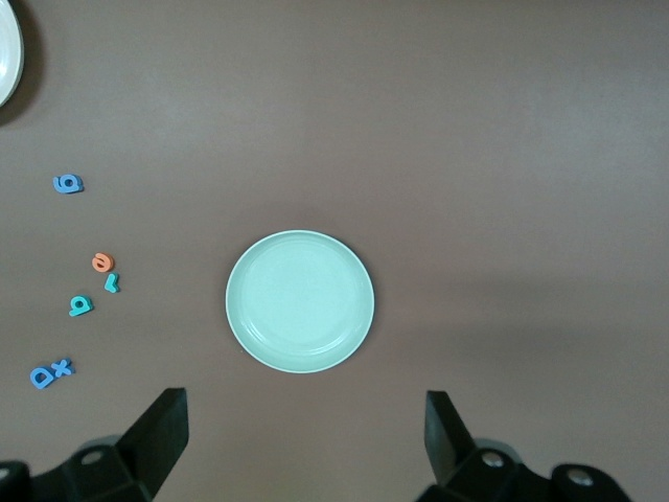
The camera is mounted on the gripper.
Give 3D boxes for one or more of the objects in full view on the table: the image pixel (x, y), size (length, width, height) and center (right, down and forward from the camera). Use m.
- mint green plate: [298, 301]; [0.194, 0.193, 0.019]; [-0.046, 0.069, 0.555] m

